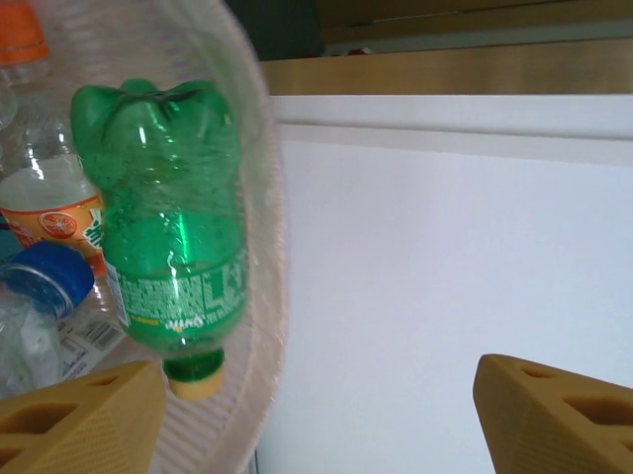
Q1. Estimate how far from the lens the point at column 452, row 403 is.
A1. Around 0.545 meters

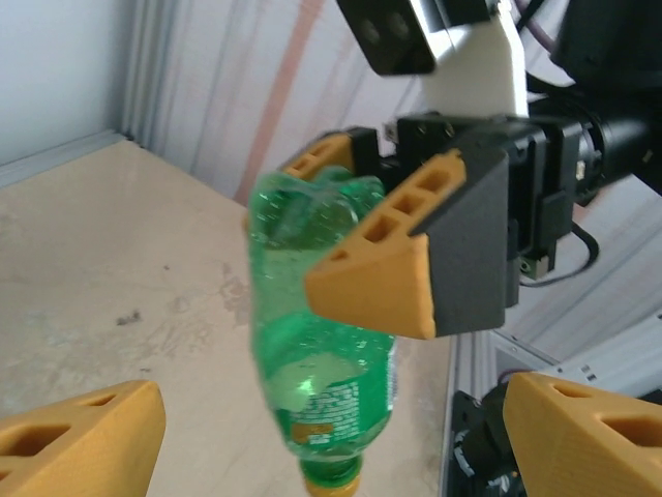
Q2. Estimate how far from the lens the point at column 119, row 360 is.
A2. Around 0.448 meters

